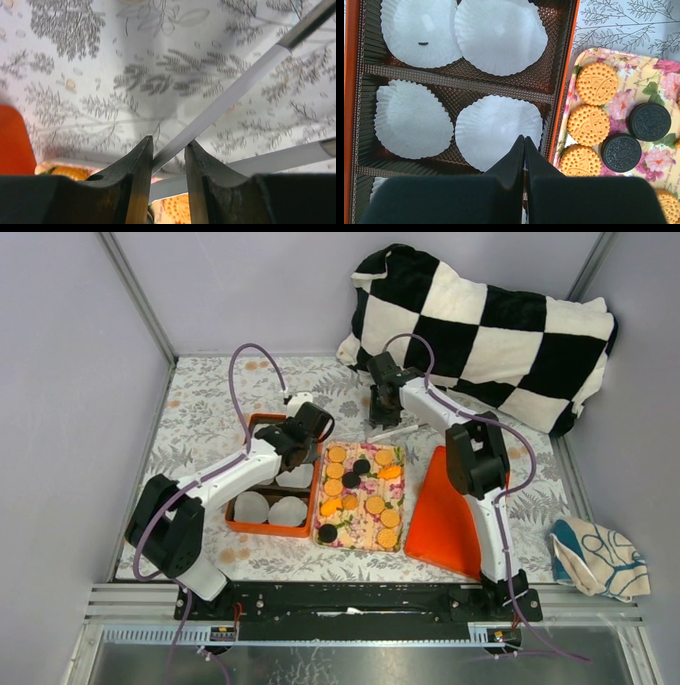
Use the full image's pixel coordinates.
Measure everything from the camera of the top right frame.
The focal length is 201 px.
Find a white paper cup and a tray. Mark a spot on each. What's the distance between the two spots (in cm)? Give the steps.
White paper cup: at (499, 126), depth ≈ 23.8 cm
Tray: at (628, 79), depth ≈ 23.4 cm
Difference in the image plane ≈ 16.0 cm
Depth difference = 23.8 - 23.4 = 0.4 cm
Distance = √(difference in the image plane² + depth difference²) = √(16.0² + 0.4²) = 16.0 cm
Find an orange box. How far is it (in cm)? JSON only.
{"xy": [348, 93], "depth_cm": 18.6}
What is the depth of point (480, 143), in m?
0.240
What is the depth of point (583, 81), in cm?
22.2
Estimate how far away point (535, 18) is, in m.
0.219
